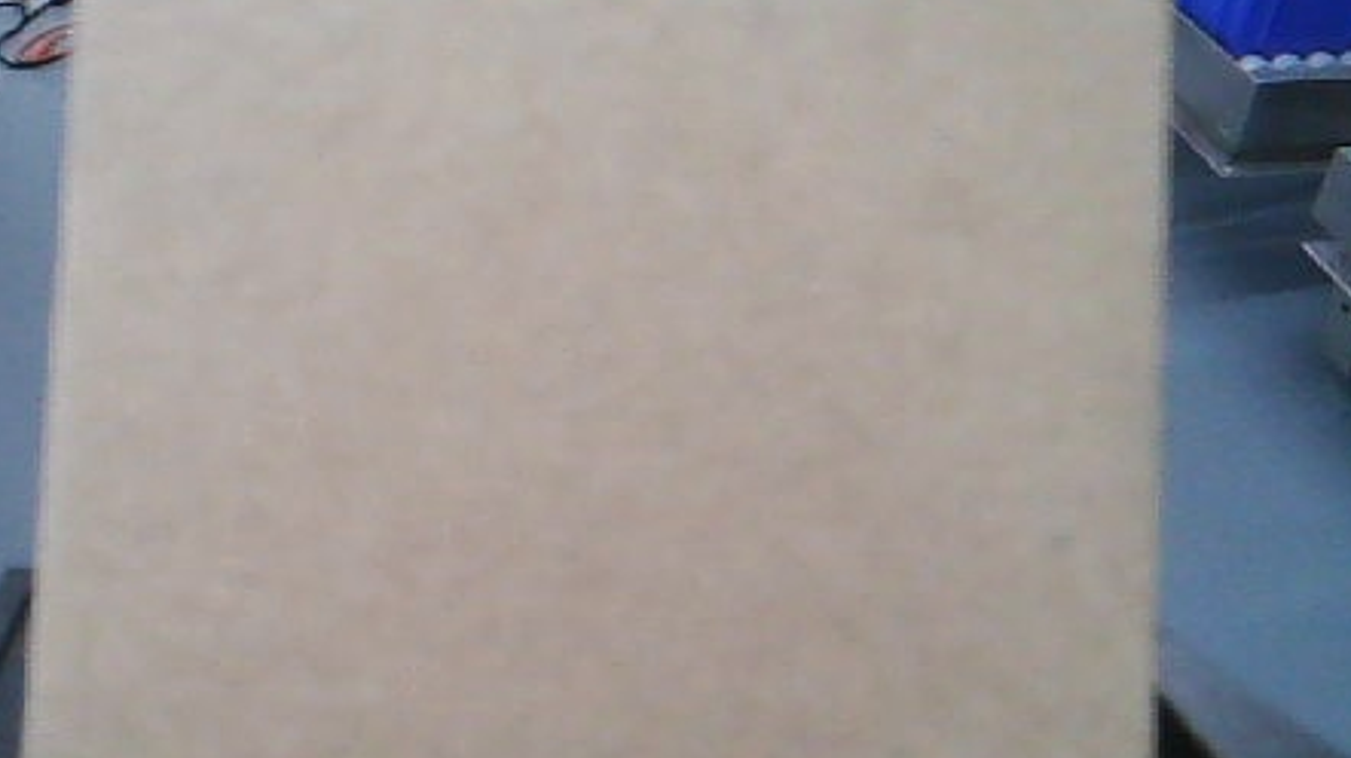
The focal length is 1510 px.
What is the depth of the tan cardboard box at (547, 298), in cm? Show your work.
Real size ≈ 5.2 cm
Endpoints: (57, 287), (1163, 312)
Size in the image = sqrt((1163 - 57)^2 + (312 - 287)^2) = 1106 px
Depth = focal length * real size / size in the image = 1510 * 5.2 / 1106 = 7.1 cm
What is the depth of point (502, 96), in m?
0.072
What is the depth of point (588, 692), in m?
0.070
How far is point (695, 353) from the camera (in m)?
0.071
